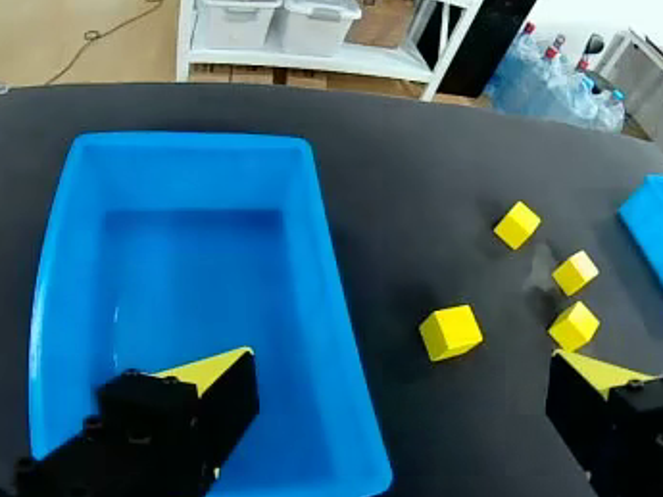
deeper object, pixel [585, 496] vs pixel [627, 405]: pixel [585, 496]
pixel [248, 210]/pixel [392, 18] closer to camera: pixel [248, 210]
less depth (pixel [302, 286] vs pixel [271, 432]): pixel [271, 432]
depth at pixel [417, 156]: 16.0in
Euclidean pixel [627, 405]–pixel [248, 210]: 11.4in
3D dist pixel [585, 496] to pixel [271, 432]: 9.9in
